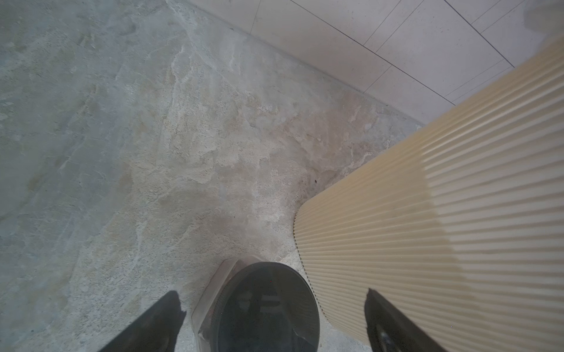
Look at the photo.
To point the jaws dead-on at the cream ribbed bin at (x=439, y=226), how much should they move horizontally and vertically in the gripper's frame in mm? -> 106 mm to the right and 9 mm up.
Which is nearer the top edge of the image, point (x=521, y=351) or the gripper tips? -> The gripper tips.
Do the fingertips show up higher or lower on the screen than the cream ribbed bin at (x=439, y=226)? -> Lower.
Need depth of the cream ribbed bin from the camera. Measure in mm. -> Roughly 126 mm.
